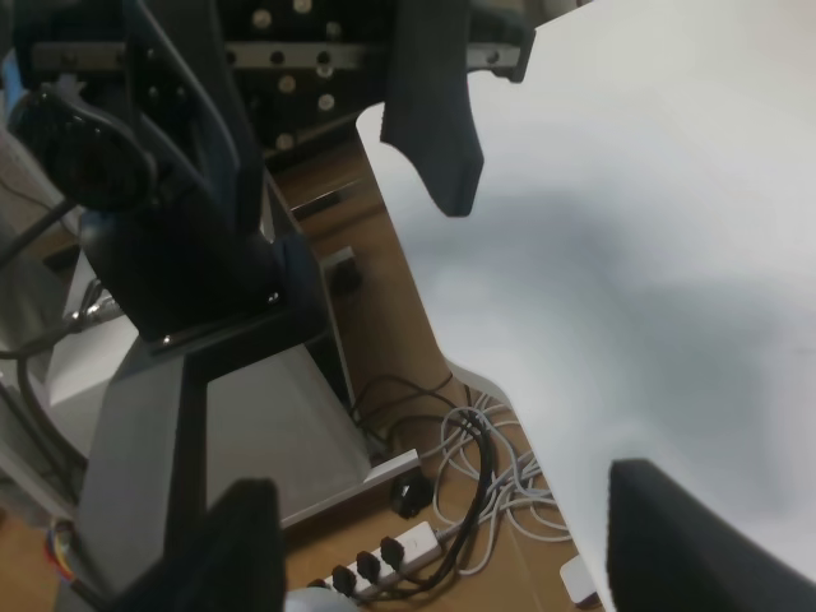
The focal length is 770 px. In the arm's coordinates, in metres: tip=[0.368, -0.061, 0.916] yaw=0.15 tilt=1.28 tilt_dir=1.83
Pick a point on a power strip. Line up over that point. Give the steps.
Power strip: pixel (421, 545)
Where the gripper would land: below the picture
Offset right in the picture ≈ 0.004 m
Offset up in the picture ≈ -0.019 m (measured parallel to the ground, though from here the point appears above the landing spot)
Picture right, in the arm's axes = (cos(yaw), sin(yaw)) = (cos(0.15), sin(0.15)) = (0.989, 0.149)
Picture up, in the arm's axes = (-sin(yaw), cos(yaw)) = (-0.149, 0.989)
Move = offset right × picture right + offset up × picture up = 0.004 × (0.989, 0.149) + (-0.019) × (-0.149, 0.989) = (0.007, -0.018) m
New position = tip + move = (0.368, -0.061) + (0.007, -0.018) = (0.375, -0.079) m
Length of the move = √(0.007² + (-0.018)²) = 0.019 m
Lined up already (within 0.02 m)? 0.019 < 0.02, so yes
